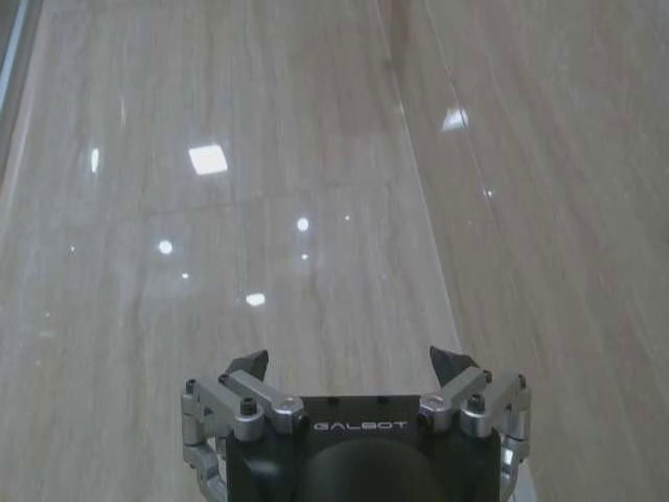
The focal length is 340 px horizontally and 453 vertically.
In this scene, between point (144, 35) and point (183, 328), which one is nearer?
point (183, 328)

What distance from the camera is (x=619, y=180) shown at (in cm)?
33.9

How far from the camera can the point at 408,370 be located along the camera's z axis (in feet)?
2.338

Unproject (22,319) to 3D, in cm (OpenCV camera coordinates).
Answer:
(-69.7, 9.7, 72.3)

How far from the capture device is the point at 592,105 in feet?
1.180

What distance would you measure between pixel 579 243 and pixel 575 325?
0.078 metres

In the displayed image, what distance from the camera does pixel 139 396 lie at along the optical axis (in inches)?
26.59

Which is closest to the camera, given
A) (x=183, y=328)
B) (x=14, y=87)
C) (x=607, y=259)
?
(x=607, y=259)

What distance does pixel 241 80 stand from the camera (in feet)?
3.040

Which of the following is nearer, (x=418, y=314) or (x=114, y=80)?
(x=418, y=314)

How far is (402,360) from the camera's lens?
721 mm

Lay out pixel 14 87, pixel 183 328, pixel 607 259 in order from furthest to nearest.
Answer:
pixel 14 87
pixel 183 328
pixel 607 259

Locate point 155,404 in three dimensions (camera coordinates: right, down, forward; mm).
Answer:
(-373, 218, 671)

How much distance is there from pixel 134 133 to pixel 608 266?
0.995 meters

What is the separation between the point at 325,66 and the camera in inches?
37.67

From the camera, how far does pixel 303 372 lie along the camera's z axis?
70.6 cm

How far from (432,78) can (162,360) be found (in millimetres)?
737

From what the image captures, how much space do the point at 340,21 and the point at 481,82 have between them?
23.40 inches

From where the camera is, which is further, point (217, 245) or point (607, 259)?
point (217, 245)

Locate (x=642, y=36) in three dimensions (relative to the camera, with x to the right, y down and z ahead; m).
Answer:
(0.274, -0.153, 0.303)

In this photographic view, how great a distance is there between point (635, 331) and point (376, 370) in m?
0.450

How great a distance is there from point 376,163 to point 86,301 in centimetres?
72.7

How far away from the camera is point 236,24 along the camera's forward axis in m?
0.981
